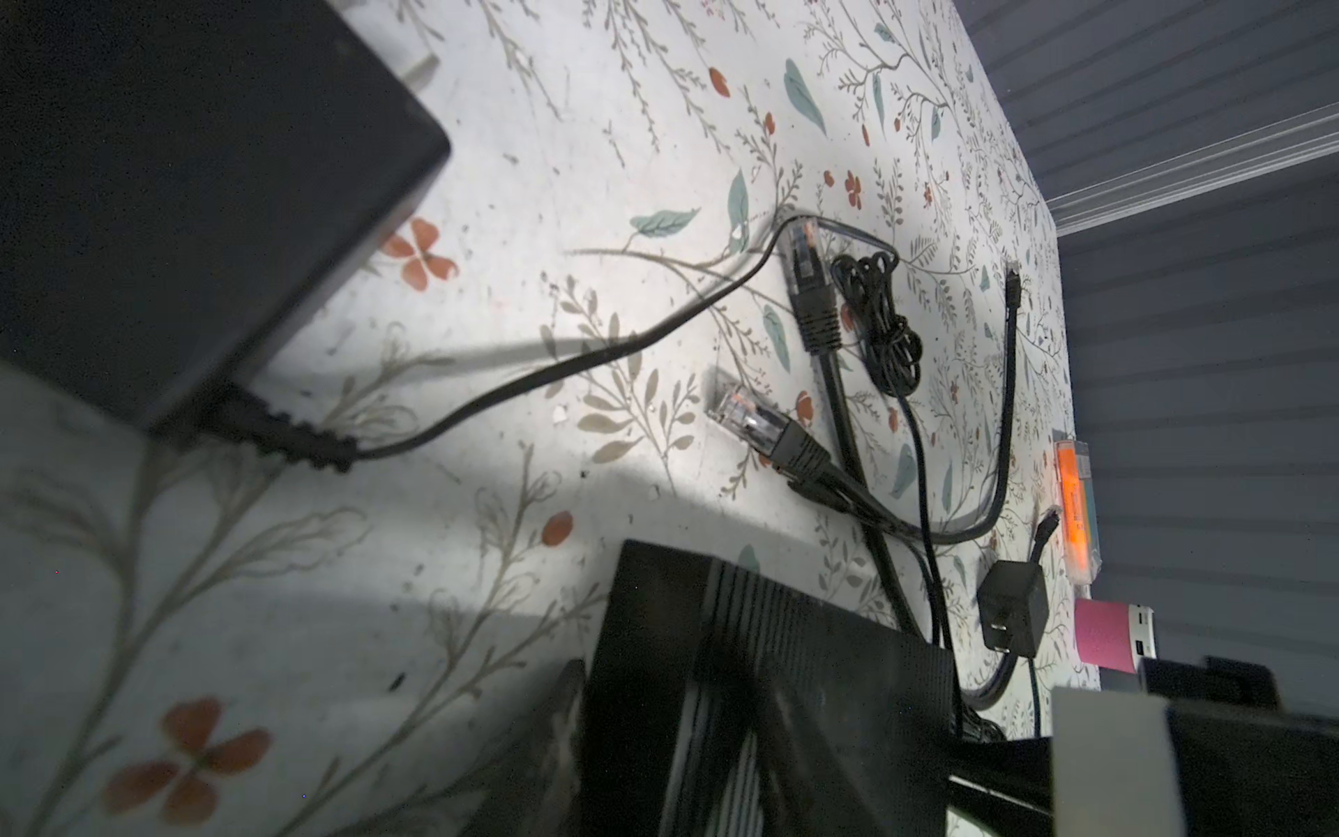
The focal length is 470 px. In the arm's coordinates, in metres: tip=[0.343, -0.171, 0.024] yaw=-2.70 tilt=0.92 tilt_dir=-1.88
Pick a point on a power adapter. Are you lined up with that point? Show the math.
Power adapter: at (1010, 608)
Where the gripper would land if lowered straight down: (666, 690)
Offset right in the picture ~ 0.272 m
Offset up in the picture ~ -0.024 m (measured parallel to the ground, though from here the point appears above the landing spot)
Picture right, in the arm's axes = (cos(yaw), sin(yaw)) = (cos(-2.70), sin(-2.70)) = (-0.904, -0.427)
Picture up, in the arm's axes = (-sin(yaw), cos(yaw)) = (0.427, -0.904)
Move = offset right * picture right + offset up * picture up = 0.272 * (-0.904, -0.427) + (-0.024) * (0.427, -0.904) = (-0.256, -0.094) m
Goal = tip + move = (0.343, -0.171) + (-0.256, -0.094) = (0.087, -0.265) m
Length of the move = sqrt((-0.256)**2 + (-0.094)**2) = 0.273 m
Lined up (within 0.02 m)? 0.273 >= 0.02, so no
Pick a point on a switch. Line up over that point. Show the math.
Switch: at (834, 675)
Where the gripper would land if lowered straight down: (666, 690)
Offset right in the picture ~ 0.048 m
Offset up in the picture ~ -0.006 m (measured parallel to the ground, though from here the point appears above the landing spot)
Picture right, in the arm's axes = (cos(yaw), sin(yaw)) = (cos(-2.70), sin(-2.70)) = (-0.904, -0.427)
Picture up, in the arm's axes = (-sin(yaw), cos(yaw)) = (0.427, -0.904)
Move = offset right * picture right + offset up * picture up = 0.048 * (-0.904, -0.427) + (-0.006) * (0.427, -0.904) = (-0.046, -0.015) m
Goal = tip + move = (0.343, -0.171) + (-0.046, -0.015) = (0.297, -0.186) m
Length of the move = sqrt((-0.046)**2 + (-0.015)**2) = 0.048 m
Lined up to begin with (within 0.02 m)? 0.048 >= 0.02, so no
